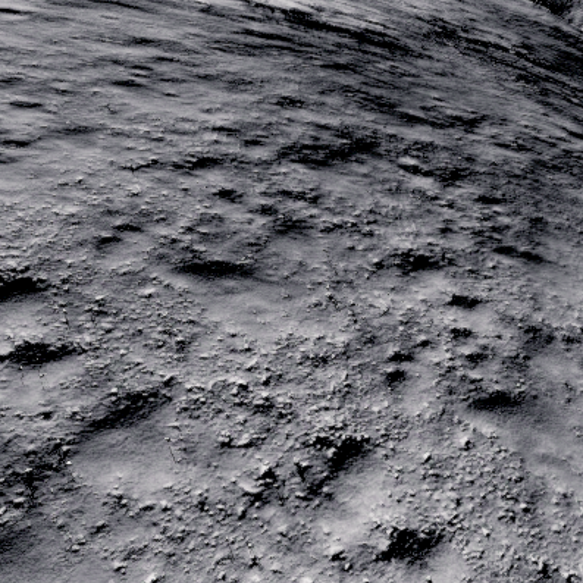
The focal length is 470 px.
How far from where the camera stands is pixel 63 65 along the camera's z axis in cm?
1023

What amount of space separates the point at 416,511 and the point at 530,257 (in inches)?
247

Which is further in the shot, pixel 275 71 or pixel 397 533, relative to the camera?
pixel 275 71

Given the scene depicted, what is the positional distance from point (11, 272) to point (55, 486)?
9.21 feet

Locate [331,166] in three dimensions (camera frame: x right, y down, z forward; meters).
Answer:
(0.81, -2.45, 9.58)

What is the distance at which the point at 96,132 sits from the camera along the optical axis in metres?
8.44

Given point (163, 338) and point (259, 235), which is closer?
point (163, 338)

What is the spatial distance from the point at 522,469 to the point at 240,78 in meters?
10.6

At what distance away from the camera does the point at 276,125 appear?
407 inches

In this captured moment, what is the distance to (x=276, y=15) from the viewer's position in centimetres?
1707

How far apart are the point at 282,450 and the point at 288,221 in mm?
4172

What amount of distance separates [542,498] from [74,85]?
10.4m

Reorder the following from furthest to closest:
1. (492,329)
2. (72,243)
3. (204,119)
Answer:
(204,119) → (492,329) → (72,243)

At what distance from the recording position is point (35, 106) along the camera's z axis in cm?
869

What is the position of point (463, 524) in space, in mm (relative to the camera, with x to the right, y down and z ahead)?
(1674, 2277, 4349)

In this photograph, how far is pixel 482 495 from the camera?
4.64 meters

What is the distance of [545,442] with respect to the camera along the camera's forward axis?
5.41m

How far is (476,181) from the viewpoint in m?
11.0

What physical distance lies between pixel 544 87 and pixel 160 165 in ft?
64.1

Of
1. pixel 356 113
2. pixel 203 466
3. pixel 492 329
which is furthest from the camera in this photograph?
pixel 356 113

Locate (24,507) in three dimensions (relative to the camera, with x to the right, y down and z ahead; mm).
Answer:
(-2137, 1742, 3721)

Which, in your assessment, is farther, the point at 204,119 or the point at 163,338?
the point at 204,119

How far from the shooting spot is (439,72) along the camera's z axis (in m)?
17.4
